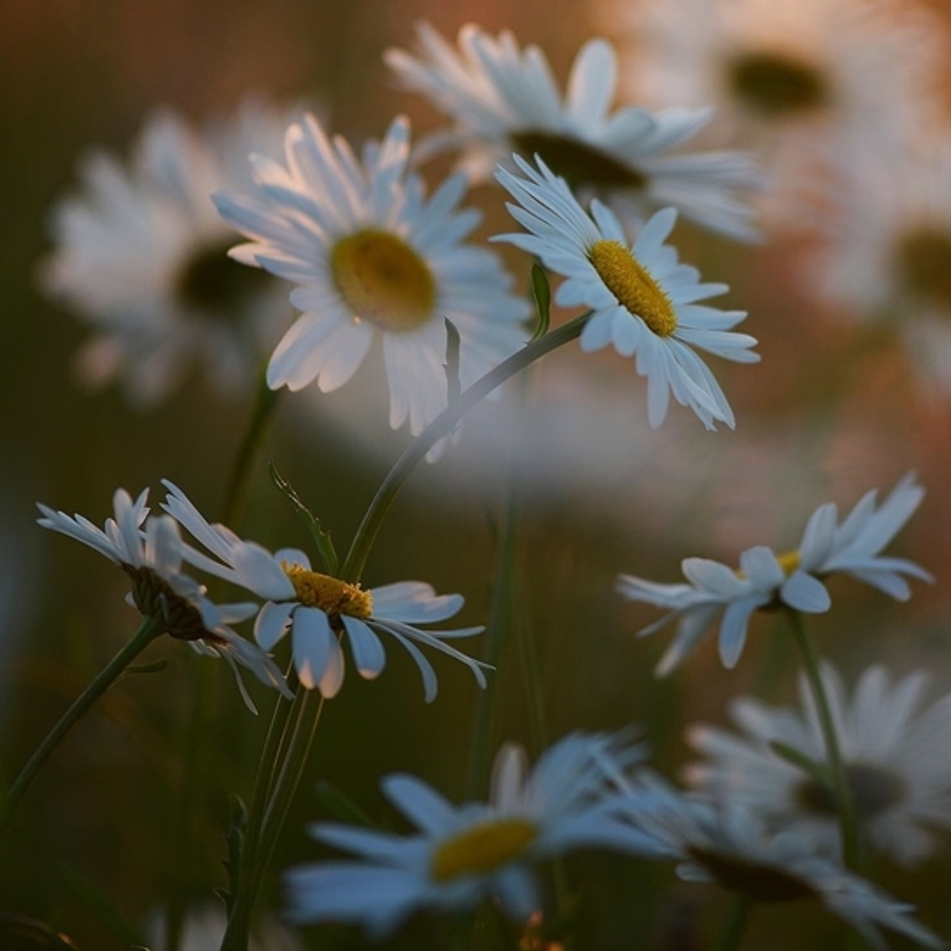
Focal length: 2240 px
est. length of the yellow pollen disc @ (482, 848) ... 0.013 m
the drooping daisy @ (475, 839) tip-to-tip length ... 0.045 m
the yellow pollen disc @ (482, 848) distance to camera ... 0.270 m
